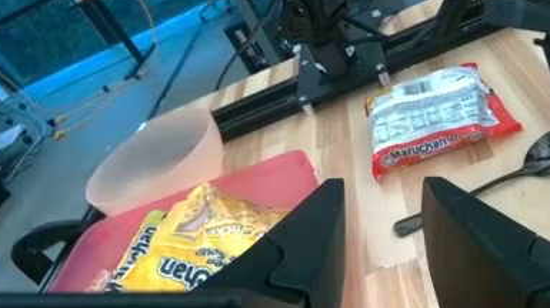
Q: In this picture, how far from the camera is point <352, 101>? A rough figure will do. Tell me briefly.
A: Estimated at 0.6 m.
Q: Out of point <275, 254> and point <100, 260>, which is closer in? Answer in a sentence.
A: Point <275, 254> is closer.
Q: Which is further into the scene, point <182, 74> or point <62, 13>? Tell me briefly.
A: Point <62, 13>, I'd say.
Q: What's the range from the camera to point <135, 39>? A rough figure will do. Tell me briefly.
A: 4.8 m.
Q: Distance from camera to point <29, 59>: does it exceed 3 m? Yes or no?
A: yes
